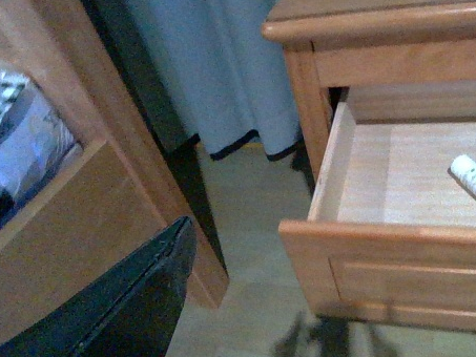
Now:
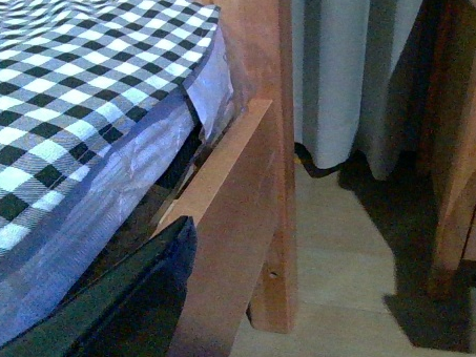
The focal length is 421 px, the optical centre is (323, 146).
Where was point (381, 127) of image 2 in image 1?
hidden
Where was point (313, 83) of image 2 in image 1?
hidden
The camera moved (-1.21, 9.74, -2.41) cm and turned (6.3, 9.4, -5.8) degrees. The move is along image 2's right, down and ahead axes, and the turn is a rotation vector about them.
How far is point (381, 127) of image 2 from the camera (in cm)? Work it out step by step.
Match in image 1: hidden, so can't triangulate
Depth ≈ 89.4 cm
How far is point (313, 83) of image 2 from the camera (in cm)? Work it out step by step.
Match in image 1: hidden, so can't triangulate
Depth ≈ 86.5 cm
